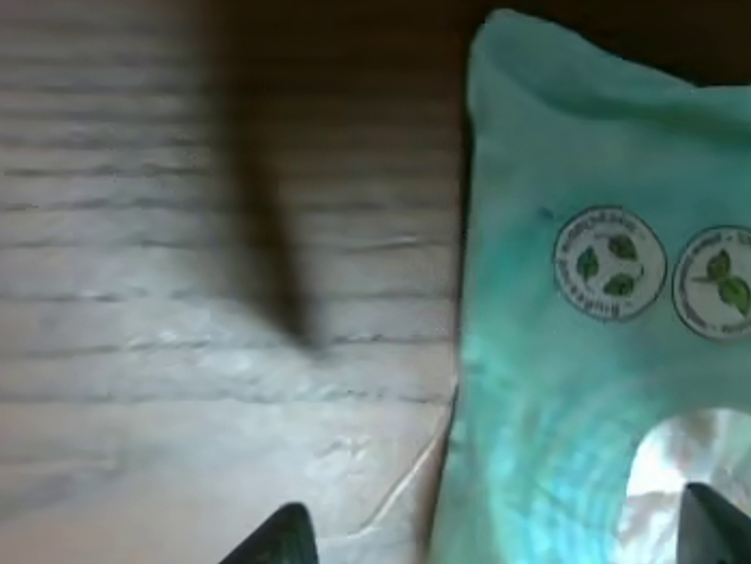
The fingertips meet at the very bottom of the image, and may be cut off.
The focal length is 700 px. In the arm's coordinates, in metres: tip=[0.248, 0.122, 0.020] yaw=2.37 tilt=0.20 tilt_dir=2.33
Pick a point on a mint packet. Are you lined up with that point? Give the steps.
Mint packet: pixel (707, 224)
Going straight down, the gripper lands at: (447, 440)
Gap right in the picture ≈ 0.037 m
Gap up in the picture ≈ 0.039 m
Picture right, in the arm's axes = (cos(yaw), sin(yaw)) = (cos(2.37), sin(2.37)) = (-0.717, 0.697)
Picture up, in the arm's axes = (-sin(yaw), cos(yaw)) = (-0.697, -0.717)
Move = gap right * picture right + gap up * picture up = 0.037 * (-0.717, 0.697) + 0.039 * (-0.697, -0.717) = (-0.054, -0.002) m
Target = tip + move = (0.248, 0.122) + (-0.054, -0.002) = (0.194, 0.120) m
Length of the move = sqrt((-0.054)^2 + (-0.002)^2) = 0.054 m
Lined up (within 0.02 m)? 0.054 >= 0.02, so no
